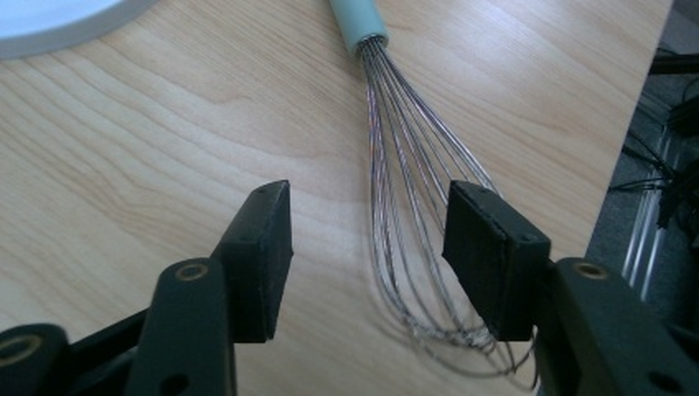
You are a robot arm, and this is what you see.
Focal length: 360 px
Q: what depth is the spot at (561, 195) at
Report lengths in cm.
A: 20.0 cm
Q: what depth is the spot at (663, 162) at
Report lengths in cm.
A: 97.8 cm
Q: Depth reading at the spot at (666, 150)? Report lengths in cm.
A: 100.9 cm
